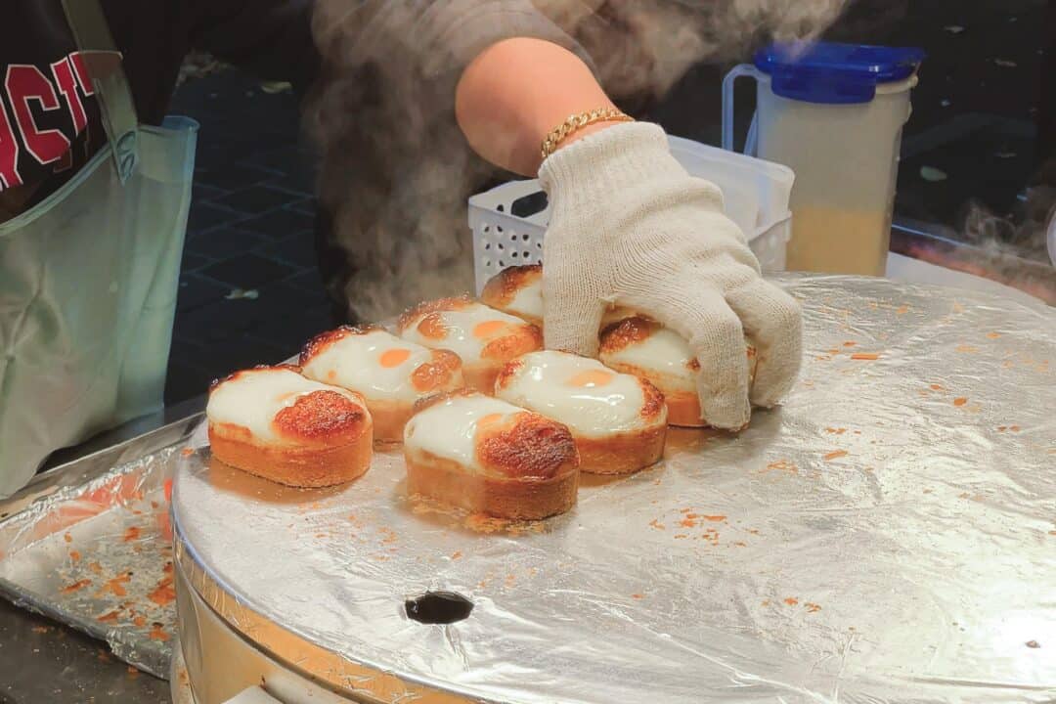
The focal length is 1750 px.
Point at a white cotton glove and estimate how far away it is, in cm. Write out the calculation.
Position in the image: (662, 267)
Endpoints: (554, 154), (782, 394)
Apparent size = sqrt((782 - 554)^2 + (394 - 154)^2) = 331 px
True size ≈ 18.0 cm
Depth = focal length * true size / apparent size = 1750 * 18.0 / 331 = 95.2 cm
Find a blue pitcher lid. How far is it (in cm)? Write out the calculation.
Position in the image: (833, 68)
Endpoints: (762, 70), (922, 61)
Apparent size = sqrt((922 - 762)^2 + (70 - 61)^2) = 160 px
True size ≈ 11.5 cm
Depth = focal length * true size / apparent size = 1750 * 11.5 / 160 = 125.8 cm
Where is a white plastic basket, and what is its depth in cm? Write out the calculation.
Position in the image: (710, 162)
Endpoints: (472, 229), (789, 191)
Apparent size = sqrt((789 - 472)^2 + (229 - 191)^2) = 319 px
True size ≈ 22.3 cm
Depth = focal length * true size / apparent size = 1750 * 22.3 / 319 = 122.3 cm
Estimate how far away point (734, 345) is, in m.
0.915
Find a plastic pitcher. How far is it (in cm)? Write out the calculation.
Position in the image: (832, 144)
Endpoints: (817, 44), (849, 273)
Apparent size = sqrt((849 - 817)^2 + (273 - 44)^2) = 231 px
True size ≈ 16.9 cm
Depth = focal length * true size / apparent size = 1750 * 16.9 / 231 = 128.0 cm
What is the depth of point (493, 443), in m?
0.871
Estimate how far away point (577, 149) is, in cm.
96.4
